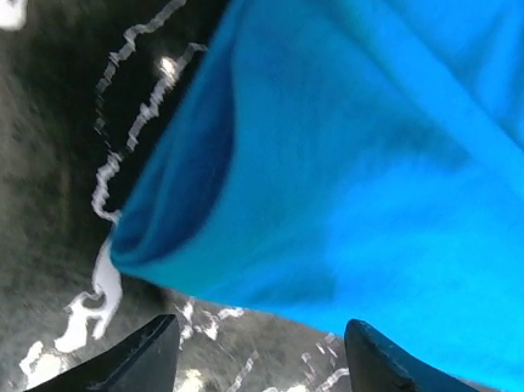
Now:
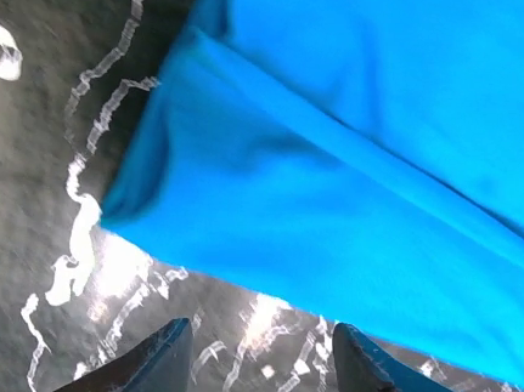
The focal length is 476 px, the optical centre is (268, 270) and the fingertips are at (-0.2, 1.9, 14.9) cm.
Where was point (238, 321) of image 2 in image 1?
[300, 363]
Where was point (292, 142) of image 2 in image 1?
[417, 129]
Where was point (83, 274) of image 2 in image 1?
[106, 313]
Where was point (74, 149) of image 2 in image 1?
[107, 146]
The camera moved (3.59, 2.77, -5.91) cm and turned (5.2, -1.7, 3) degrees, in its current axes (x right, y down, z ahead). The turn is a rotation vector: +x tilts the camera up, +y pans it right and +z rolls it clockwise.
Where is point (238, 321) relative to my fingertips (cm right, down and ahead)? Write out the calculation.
In image 1: (300, 363)
Lens distortion: small
Corrected for the turn = (300, 363) rotated by (-5.2, 1.7, -3) degrees = (321, 407)
Parallax in y = 407 − 321 = 86 px
Pixels from centre = 407 − 270 = 137 px
Depth = (focal length × move down − pixels from centre × move ahead) / parallax = (476 × 2.77 − 137 × (-5.91)) / 86 = (1318.52 − (-809.67)) / 86 = 2128.19 / 86 = 24.7 cm
Right of the camera = (x − centre x) × depth / focal length = (238 − 268) × 24.7 / 476 = -1.6 cm
Down from the camera = (y − centre y) × depth / focal length = (321 − 270) × 24.7 / 476 = 2.6 cm
Offset = (right, down, depth) − fingertips = (-1.6, 2.6, 24.7) − (-0.2, 1.9, 14.9) = (-1.4, 0.7, 9.8) cm
Is that point where the fingertips would close? no
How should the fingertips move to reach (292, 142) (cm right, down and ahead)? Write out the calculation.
In image 1: (417, 129)
Lens distortion: small
Corrected for the turn = (417, 129) rotated by (-5.2, 1.7, -3) degrees = (423, 166)
Parallax in x = 423 − 292 = 131 px
Pixels from centre = 423 − 268 = 155 px
Depth = (focal length × move right − pixels from centre × move ahead) / parallax = (476 × 3.59 − 155 × (-5.91)) / 131 = (1708.84 − (-916.05)) / 131 = 2624.89 / 131 = 20.0 cm
Right of the camera = (x − centre x) × depth / focal length = (292 − 268) × 20.0 / 476 = 1.0 cm
Down from the camera = (y − centre y) × depth / focal length = (142 − 270) × 20.0 / 476 = -5.4 cm
Offset = (right, down, depth) − fingertips = (1.0, -5.4, 20.0) − (-0.2, 1.9, 14.9) = (1.2, -7.3, 5.1) cm
Is that point where the fingertips would close? no
